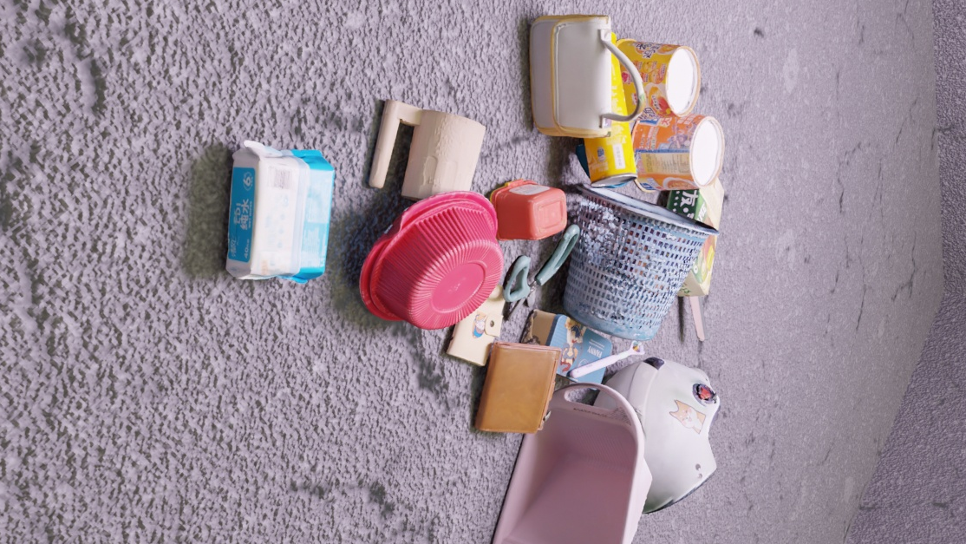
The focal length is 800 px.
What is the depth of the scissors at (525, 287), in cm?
110.6
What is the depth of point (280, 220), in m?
0.77
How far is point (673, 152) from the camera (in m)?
1.30
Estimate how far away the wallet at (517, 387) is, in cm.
112.9
